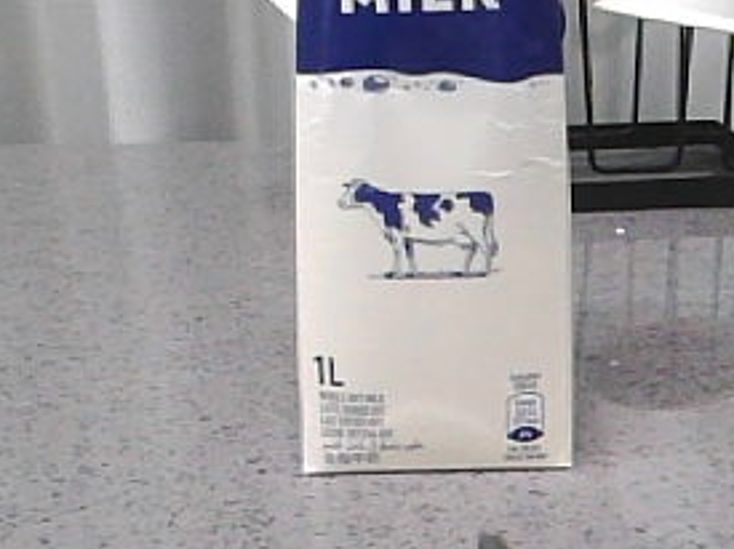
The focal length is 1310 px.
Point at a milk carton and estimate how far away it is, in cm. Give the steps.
Pixel: (431, 22)
Edges: (298, 127), (565, 120)
Apparent span = √((565 - 298)² + (127 - 120)²) = 267 px
Actual span ≈ 6.5 cm
Distance = focal length × actual span / apparent span = 1310 × 6.5 / 267 = 31.9 cm
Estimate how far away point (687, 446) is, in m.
0.373
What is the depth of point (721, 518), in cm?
33.3
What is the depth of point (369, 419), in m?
0.349
